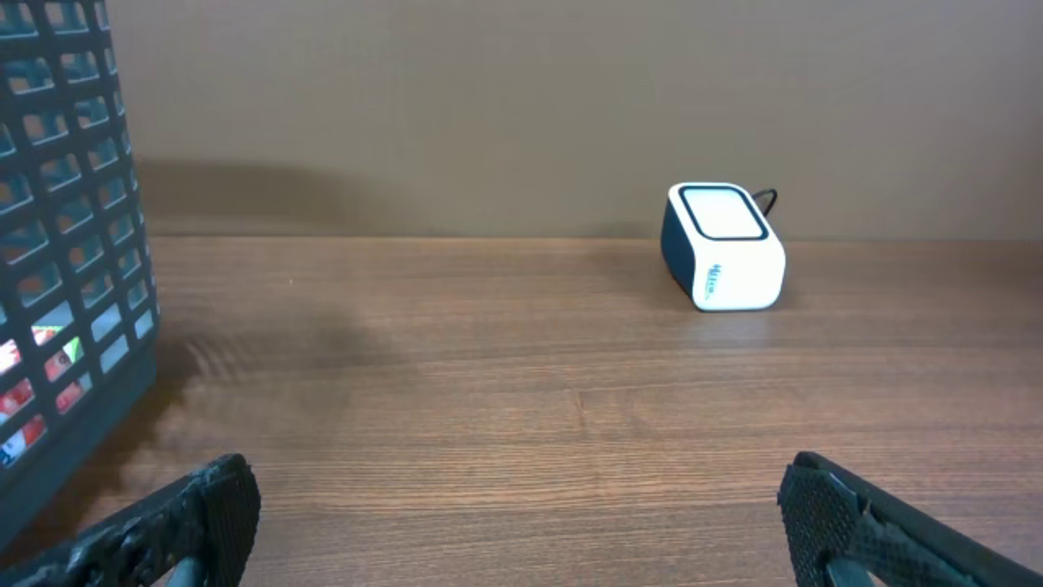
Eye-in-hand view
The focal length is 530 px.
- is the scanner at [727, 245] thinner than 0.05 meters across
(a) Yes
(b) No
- b
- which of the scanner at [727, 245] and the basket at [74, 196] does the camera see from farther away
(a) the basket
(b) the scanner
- b
